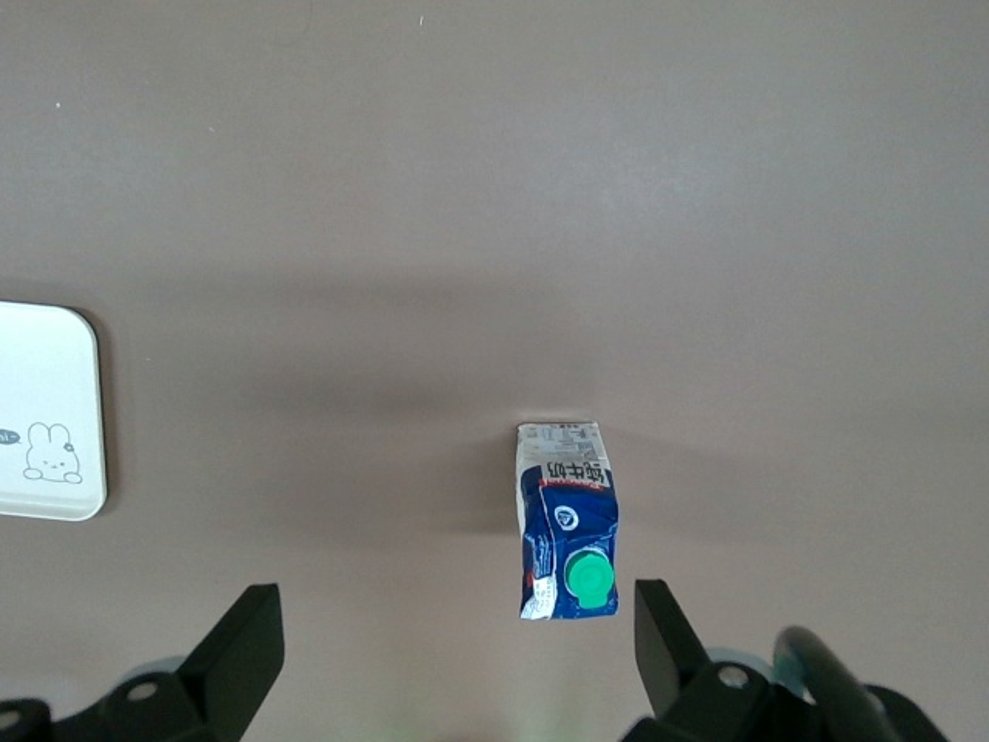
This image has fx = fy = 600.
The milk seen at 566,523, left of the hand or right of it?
right

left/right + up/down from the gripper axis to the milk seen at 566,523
right: 5.8 cm, down: 6.7 cm

